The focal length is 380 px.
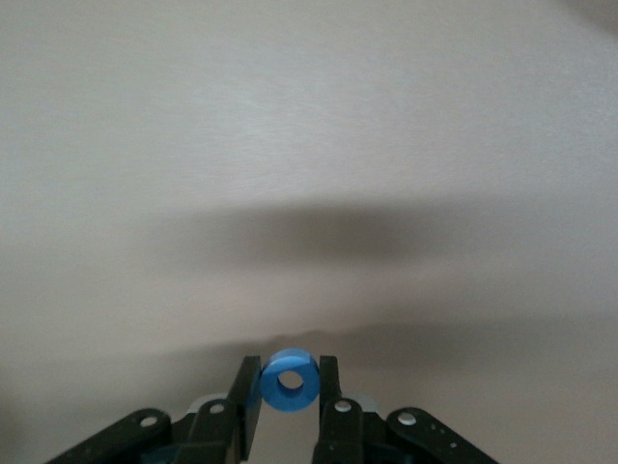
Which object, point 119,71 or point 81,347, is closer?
point 119,71

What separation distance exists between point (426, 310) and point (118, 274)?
0.506 ft

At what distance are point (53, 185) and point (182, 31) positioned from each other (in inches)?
3.74

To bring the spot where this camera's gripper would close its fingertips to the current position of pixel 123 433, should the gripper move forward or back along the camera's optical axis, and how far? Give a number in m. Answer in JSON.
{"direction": "back", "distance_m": 0.061}

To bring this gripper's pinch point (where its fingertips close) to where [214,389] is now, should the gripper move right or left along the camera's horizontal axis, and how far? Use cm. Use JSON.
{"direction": "left", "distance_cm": 4.0}

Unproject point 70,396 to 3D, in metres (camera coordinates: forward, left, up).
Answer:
(0.195, 0.127, -0.084)

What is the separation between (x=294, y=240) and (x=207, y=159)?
5.6 cm

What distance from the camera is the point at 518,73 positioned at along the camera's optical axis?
168mm

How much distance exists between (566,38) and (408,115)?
0.077m

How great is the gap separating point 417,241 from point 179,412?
152mm

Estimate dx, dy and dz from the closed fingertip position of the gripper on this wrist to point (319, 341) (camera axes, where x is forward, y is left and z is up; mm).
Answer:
(25, -14, 9)

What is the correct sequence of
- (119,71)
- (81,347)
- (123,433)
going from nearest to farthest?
(123,433) < (119,71) < (81,347)

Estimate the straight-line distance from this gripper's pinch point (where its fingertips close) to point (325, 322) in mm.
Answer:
35

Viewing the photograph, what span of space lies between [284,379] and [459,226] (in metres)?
0.114

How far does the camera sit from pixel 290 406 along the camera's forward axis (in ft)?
0.503

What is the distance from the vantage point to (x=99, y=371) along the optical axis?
0.631ft

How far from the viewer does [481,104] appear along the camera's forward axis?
0.171 m

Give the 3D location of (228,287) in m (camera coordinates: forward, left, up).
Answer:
(0.185, 0.041, -0.025)

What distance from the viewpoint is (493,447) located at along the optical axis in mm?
198

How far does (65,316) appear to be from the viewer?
0.188 metres

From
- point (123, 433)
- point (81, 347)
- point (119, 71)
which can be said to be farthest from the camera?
point (81, 347)

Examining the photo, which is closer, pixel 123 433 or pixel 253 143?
pixel 123 433

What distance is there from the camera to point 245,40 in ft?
0.548

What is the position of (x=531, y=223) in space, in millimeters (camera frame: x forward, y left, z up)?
(179, -106, 6)

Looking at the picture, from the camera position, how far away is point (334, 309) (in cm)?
18.7

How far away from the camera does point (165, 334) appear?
18.9 cm

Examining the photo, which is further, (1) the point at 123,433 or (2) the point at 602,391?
(2) the point at 602,391
